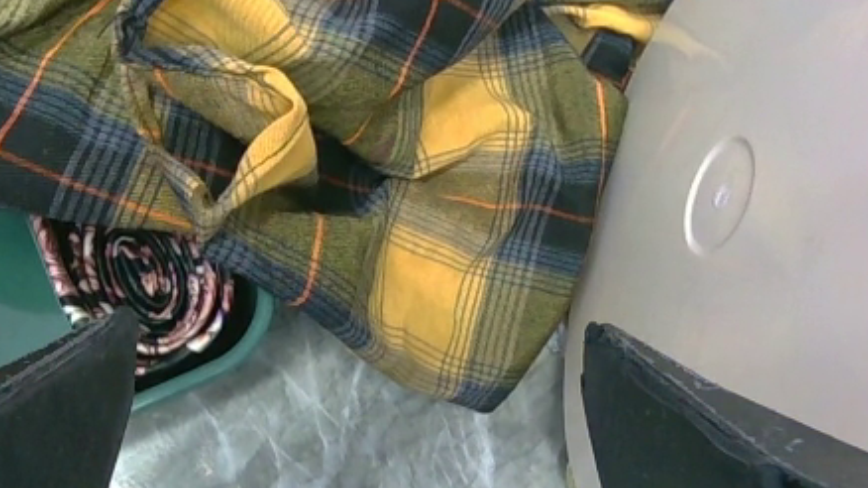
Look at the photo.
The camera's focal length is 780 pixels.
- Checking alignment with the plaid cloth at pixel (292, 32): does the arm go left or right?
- Left.
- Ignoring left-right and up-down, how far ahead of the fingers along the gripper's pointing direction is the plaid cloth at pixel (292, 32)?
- Approximately 117 mm.
